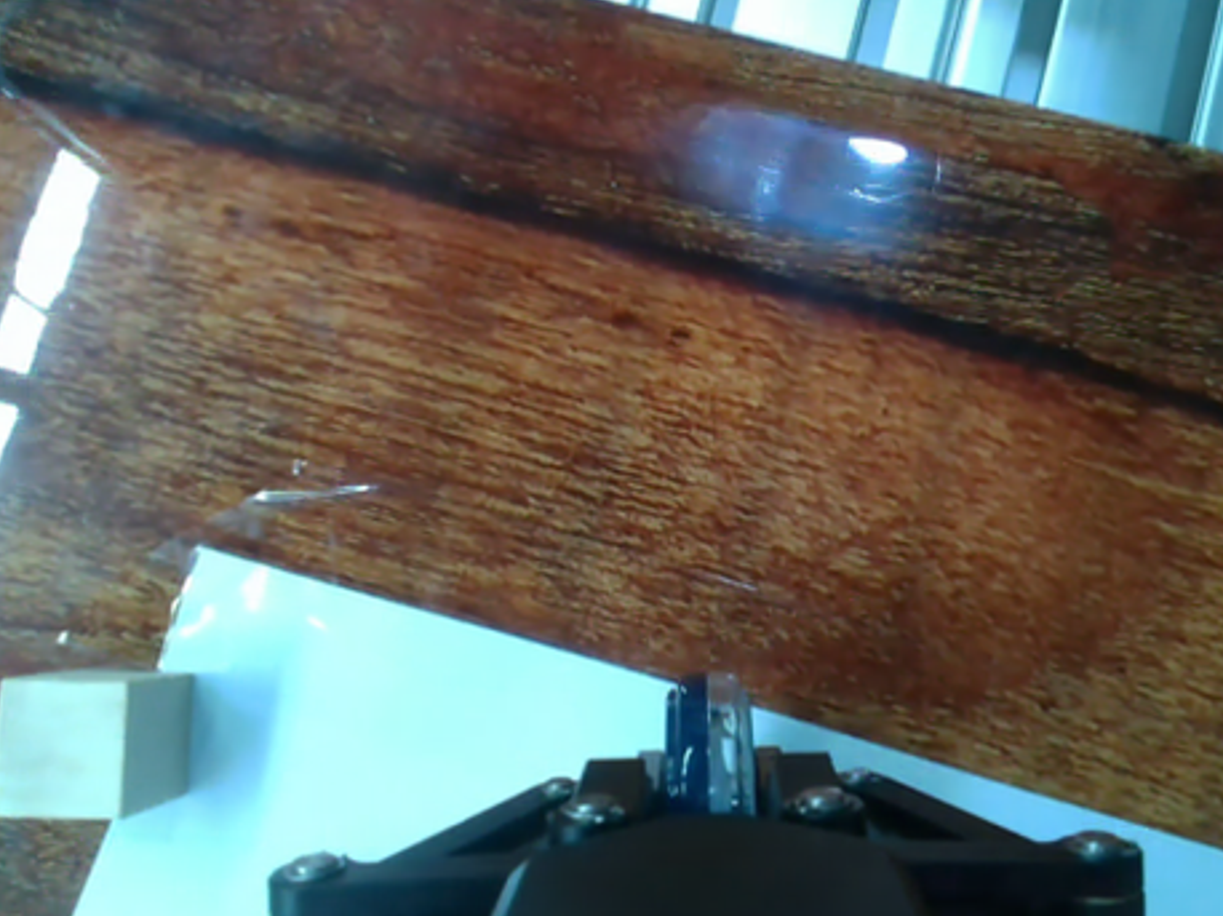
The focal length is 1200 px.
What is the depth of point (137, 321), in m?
0.306
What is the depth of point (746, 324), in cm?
29.8
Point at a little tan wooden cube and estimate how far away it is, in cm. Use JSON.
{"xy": [94, 727], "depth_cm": 26.3}
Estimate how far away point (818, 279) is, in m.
0.299
